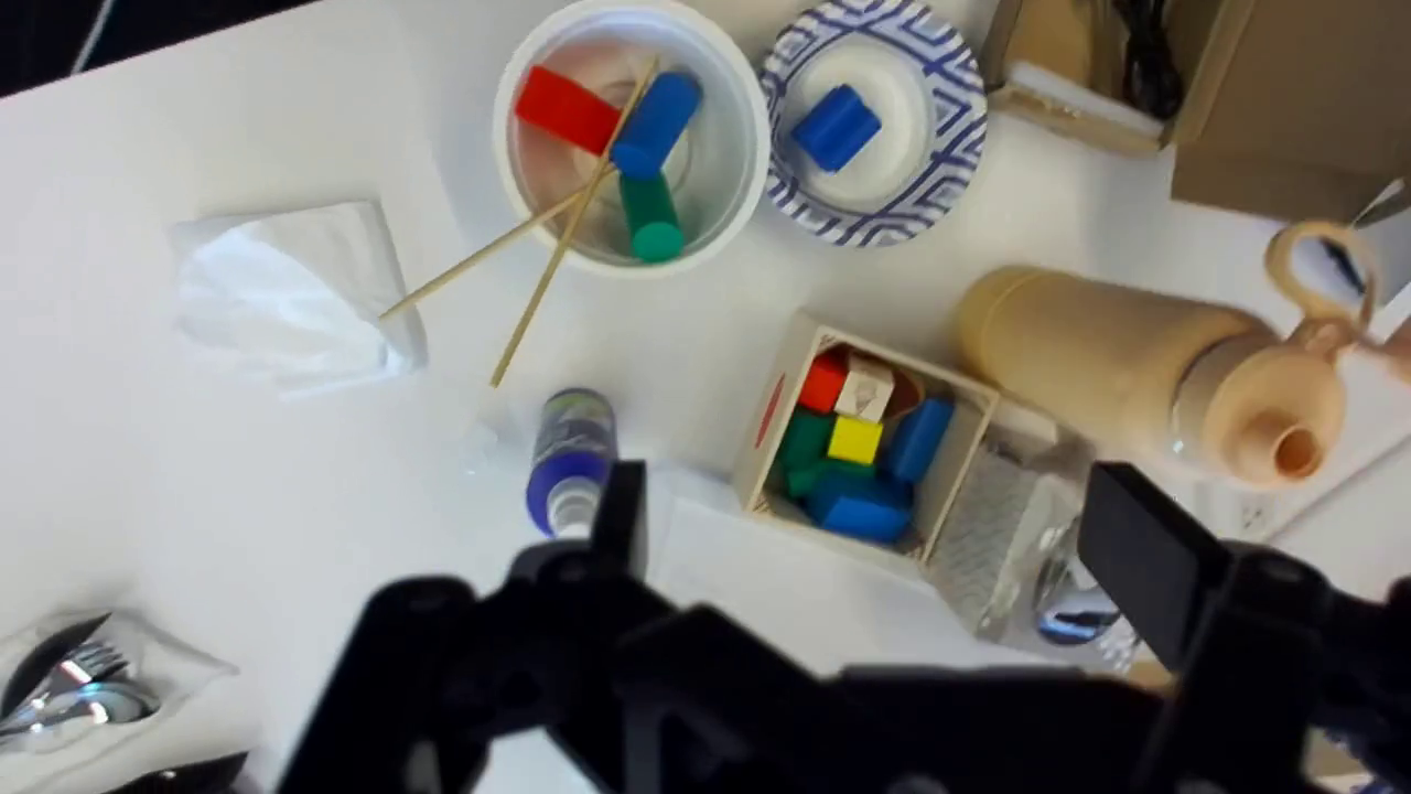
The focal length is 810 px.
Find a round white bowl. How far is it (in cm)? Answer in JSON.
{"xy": [729, 154], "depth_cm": 49.0}
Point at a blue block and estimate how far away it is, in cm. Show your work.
Location: (835, 126)
Edges: (814, 106), (859, 151)
Span in pixels = √((859 - 814)² + (151 - 106)²) = 64 px
Physical span ≈ 4.0 cm
Distance = focal length × physical span / span in pixels = 810 × 4.0 / 64 = 50.6 cm
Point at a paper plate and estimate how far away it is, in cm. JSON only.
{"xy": [949, 154], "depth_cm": 52.0}
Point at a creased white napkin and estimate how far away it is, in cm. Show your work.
Location: (291, 293)
Edges: (178, 316), (404, 289)
Span in pixels = √((404 - 178)² + (316 - 289)²) = 228 px
Physical span ≈ 13.2 cm
Distance = focal length × physical span / span in pixels = 810 × 13.2 / 228 = 46.9 cm
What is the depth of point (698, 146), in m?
0.506
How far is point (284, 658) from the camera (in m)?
0.563
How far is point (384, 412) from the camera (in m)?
0.529
